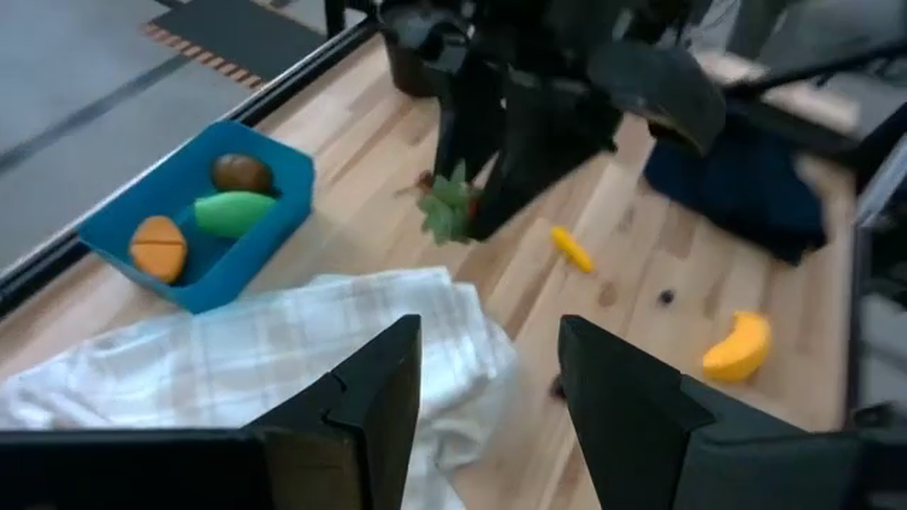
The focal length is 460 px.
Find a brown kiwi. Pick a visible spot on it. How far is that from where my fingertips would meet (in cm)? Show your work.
Where the fingertips would meet: at (498, 339), depth ≈ 11.0 cm
Brown kiwi: at (244, 172), depth ≈ 47.5 cm
Forward = object depth - fingertip depth = 47.5 - 11.0 = 36.5 cm
Right of the fingertips ≈ -23.0 cm
Down from the fingertips ≈ -10.9 cm
Total distance = √(forward² + right² + down²) = √(36.5² + (-23.0)² + (-10.9)²) = 44.5 cm
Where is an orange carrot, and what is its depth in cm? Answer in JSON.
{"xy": [158, 247], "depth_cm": 42.3}
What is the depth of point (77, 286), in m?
0.431
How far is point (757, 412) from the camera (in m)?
0.063
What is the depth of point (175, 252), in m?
0.428
